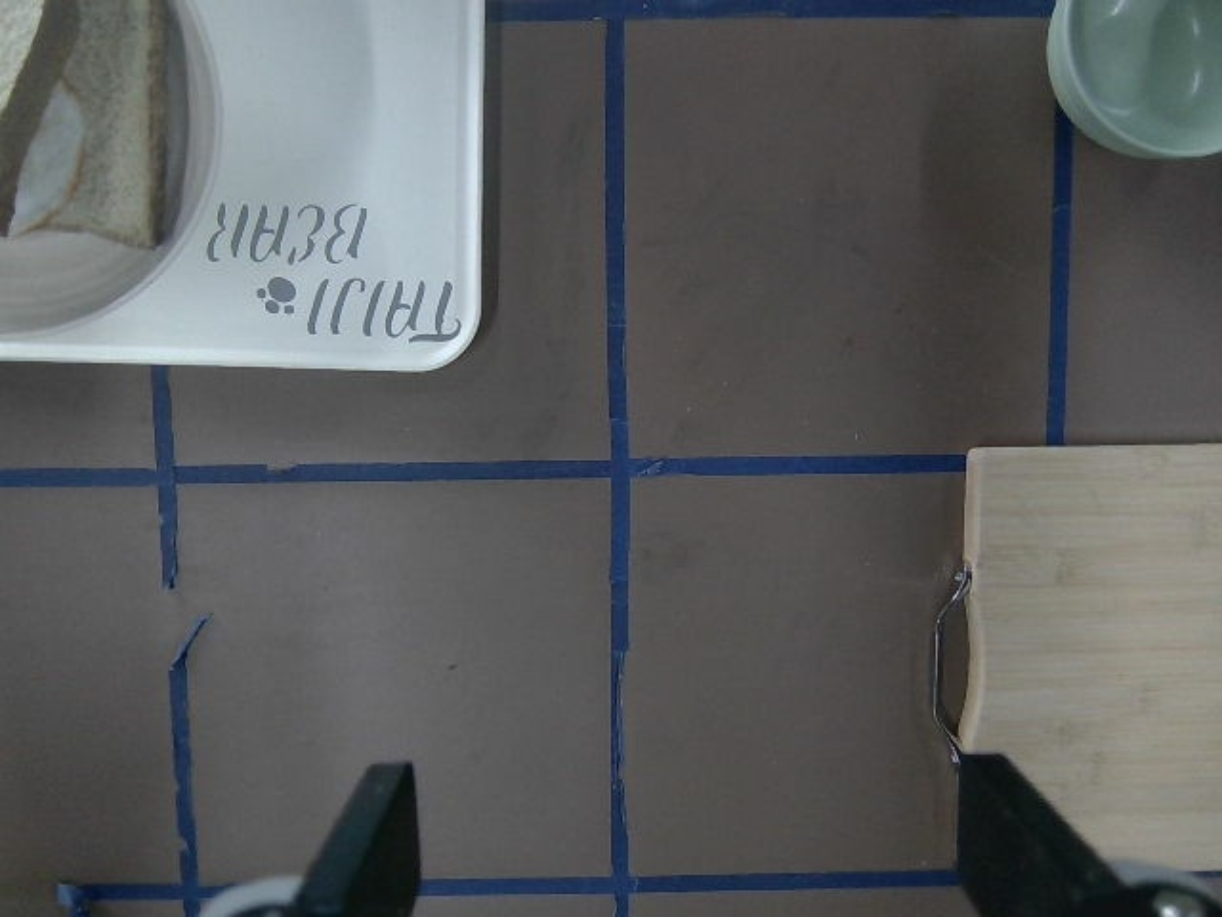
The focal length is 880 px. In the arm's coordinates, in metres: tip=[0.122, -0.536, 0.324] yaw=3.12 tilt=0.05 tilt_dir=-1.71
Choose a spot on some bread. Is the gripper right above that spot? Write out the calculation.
Bread: at (117, 65)
Where the gripper would land: (636, 540)
Gap right in the picture ≈ -0.236 m
Gap up in the picture ≈ 0.235 m
Picture right, in the arm's axes = (cos(yaw), sin(yaw)) = (cos(3.12), sin(3.12)) = (-1.000, 0.022)
Picture up, in the arm's axes = (-sin(yaw), cos(yaw)) = (-0.022, -1.000)
Move = gap right * picture right + gap up * picture up = -0.236 * (-1.000, 0.022) + 0.235 * (-0.022, -1.000) = (0.231, -0.240) m
Target = tip + move = (0.122, -0.536) + (0.231, -0.240) = (0.353, -0.776) m
Length of the move = sqrt(0.231^2 + (-0.240)^2) = 0.333 m
Lined up (within 0.02 m)? 0.333 >= 0.02, so no
